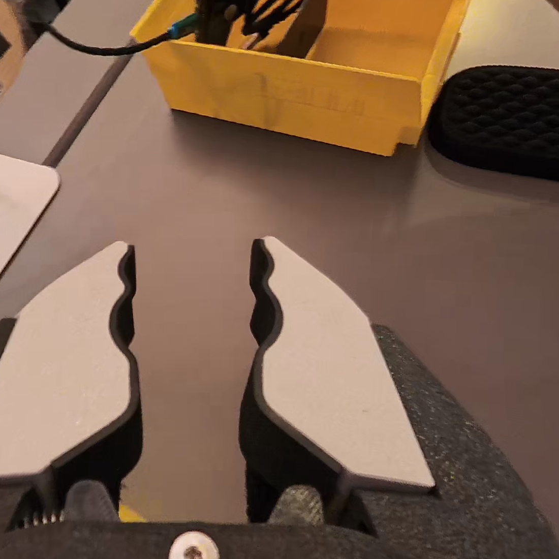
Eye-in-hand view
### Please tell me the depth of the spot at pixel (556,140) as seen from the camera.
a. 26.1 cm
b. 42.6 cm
b

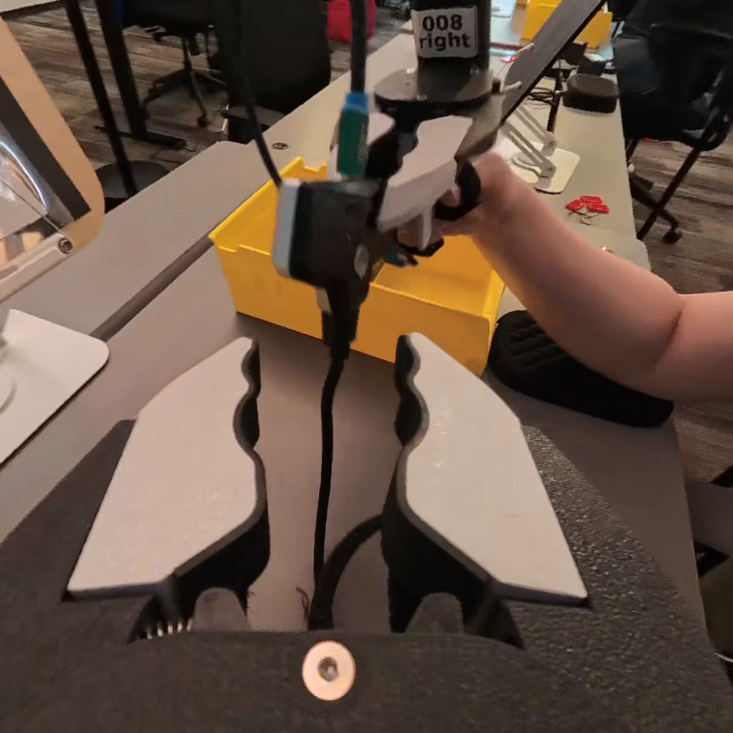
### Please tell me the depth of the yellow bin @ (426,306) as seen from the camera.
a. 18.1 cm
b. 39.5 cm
b

